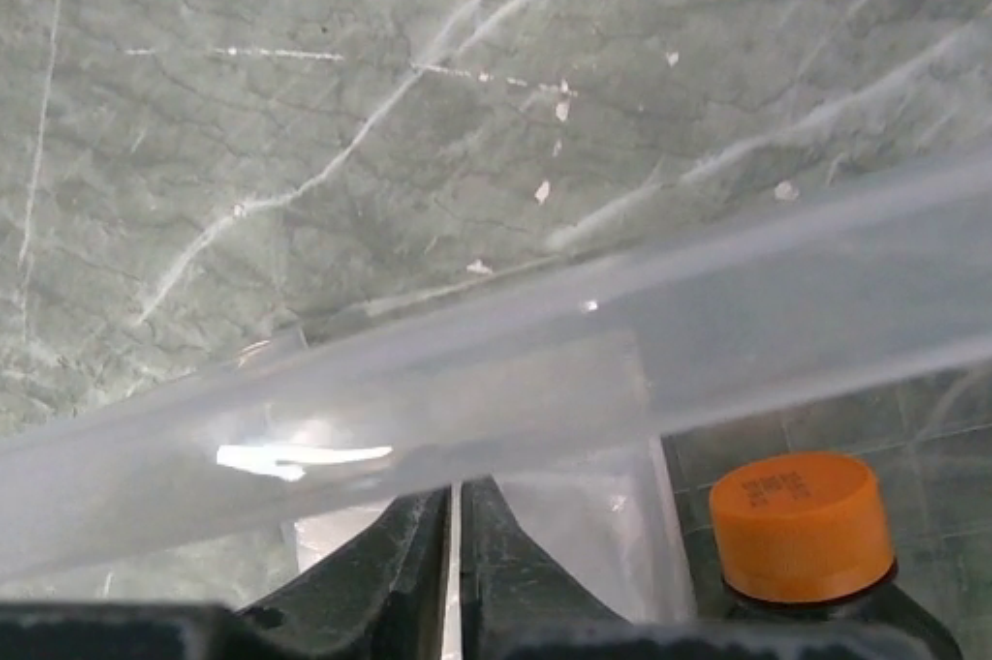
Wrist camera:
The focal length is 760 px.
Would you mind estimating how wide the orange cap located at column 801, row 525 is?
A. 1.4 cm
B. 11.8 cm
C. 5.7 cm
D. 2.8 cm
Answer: D
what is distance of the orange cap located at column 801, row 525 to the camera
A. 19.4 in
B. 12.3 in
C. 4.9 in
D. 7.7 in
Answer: C
